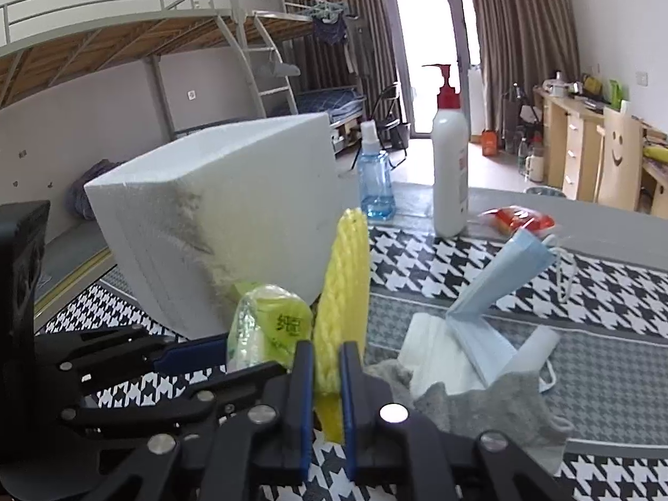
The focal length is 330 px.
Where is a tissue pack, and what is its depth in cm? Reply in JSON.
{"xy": [272, 324], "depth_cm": 18.1}
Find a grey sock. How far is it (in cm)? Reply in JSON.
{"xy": [481, 410], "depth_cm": 15.8}
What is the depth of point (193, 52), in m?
2.397
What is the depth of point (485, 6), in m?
2.313
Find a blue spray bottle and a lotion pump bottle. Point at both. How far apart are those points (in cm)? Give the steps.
Blue spray bottle: at (375, 174), depth ≈ 40.9 cm
Lotion pump bottle: at (450, 174), depth ≈ 32.8 cm
Gap across the image ≈ 7.3 cm
Depth gap = 40.9 - 32.8 = 8.1 cm
Distance = sqrt(gap across the image^2 + depth gap^2) = sqrt(7.3^2 + 8.1^2) = 10.9 cm
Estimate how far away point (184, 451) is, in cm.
6.4
